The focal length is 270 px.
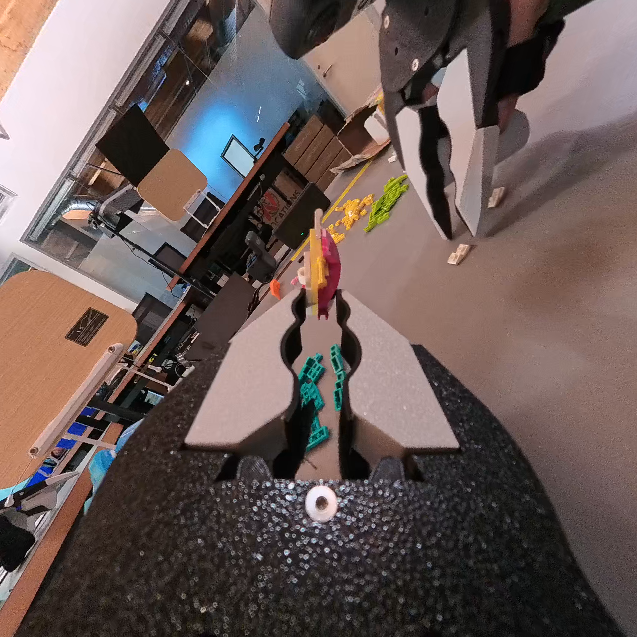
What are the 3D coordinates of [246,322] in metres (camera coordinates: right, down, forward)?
(-0.148, 0.008, 0.545)

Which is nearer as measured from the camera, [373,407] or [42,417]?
[373,407]

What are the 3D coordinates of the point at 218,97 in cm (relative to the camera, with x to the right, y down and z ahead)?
(-120.2, -264.4, 320.0)

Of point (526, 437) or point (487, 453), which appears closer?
point (487, 453)

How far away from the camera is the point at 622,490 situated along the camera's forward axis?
86 millimetres

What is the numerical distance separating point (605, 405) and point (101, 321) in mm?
687

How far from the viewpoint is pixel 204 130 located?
3292mm

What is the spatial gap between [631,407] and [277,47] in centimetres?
453.5

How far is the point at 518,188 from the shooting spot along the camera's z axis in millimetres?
191

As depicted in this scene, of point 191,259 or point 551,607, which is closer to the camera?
point 551,607

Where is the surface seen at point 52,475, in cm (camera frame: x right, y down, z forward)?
(-189.2, 111.7, 190.4)

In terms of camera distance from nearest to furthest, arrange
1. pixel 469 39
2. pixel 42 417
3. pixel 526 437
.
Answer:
pixel 526 437, pixel 469 39, pixel 42 417

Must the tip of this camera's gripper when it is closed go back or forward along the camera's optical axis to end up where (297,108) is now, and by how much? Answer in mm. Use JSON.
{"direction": "forward", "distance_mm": 3312}

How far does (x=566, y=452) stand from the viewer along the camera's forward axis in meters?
0.100

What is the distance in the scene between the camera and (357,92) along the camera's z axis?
11.577 feet

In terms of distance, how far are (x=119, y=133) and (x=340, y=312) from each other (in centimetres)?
166.1

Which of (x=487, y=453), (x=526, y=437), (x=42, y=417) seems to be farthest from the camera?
(x=42, y=417)

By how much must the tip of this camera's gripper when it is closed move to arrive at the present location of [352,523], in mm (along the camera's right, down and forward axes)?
(6, 51, -105)

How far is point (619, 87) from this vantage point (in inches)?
6.84

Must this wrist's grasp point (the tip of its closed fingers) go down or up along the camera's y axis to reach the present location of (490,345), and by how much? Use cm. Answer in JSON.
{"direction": "down", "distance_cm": 3.0}

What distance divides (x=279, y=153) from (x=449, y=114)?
1.710 m

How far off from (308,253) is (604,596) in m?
0.165

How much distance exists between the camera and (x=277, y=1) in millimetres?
138

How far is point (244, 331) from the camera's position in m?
0.101

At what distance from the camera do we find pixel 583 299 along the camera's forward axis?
0.124 m

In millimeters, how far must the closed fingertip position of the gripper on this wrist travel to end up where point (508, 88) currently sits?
160

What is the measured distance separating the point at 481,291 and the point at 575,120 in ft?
0.475
